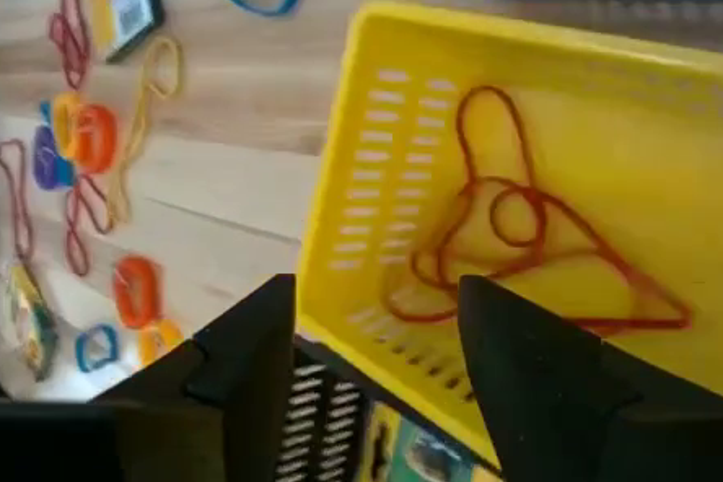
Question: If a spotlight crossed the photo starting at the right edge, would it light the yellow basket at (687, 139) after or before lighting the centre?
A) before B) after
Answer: A

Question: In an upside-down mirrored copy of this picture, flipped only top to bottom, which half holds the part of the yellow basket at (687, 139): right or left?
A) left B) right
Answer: B

